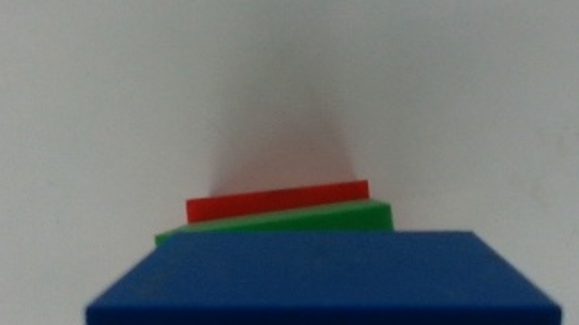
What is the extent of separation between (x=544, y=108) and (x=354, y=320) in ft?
0.618

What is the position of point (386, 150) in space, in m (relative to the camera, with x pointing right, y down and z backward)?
(0.031, -0.004, -0.260)

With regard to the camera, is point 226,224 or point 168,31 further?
point 168,31

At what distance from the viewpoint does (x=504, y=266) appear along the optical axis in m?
0.129

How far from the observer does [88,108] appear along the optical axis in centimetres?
25.6

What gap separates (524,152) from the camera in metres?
0.262

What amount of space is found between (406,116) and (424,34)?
1.07 inches

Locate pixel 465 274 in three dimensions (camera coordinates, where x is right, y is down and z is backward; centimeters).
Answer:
(2.6, 1.6, -11.9)

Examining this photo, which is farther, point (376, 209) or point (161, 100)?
point (161, 100)

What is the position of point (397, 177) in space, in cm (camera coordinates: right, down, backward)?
(3.5, 0.5, -25.9)

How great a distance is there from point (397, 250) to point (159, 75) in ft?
0.464

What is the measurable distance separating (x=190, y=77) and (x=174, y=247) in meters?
0.127

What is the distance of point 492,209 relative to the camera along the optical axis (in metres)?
0.260

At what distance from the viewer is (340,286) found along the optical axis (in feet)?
0.347

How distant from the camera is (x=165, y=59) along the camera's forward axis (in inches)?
10.19

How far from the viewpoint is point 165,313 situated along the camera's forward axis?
94 mm

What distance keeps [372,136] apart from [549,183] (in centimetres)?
5.9

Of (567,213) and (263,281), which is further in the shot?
(567,213)

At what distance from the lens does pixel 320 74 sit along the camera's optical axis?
0.261 metres

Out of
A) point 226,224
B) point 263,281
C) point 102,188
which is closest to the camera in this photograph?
point 263,281

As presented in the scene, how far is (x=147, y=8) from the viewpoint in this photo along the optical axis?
0.855 feet

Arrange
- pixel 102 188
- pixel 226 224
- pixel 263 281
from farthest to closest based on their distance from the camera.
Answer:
pixel 102 188, pixel 226 224, pixel 263 281

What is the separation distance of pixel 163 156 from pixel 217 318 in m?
0.165
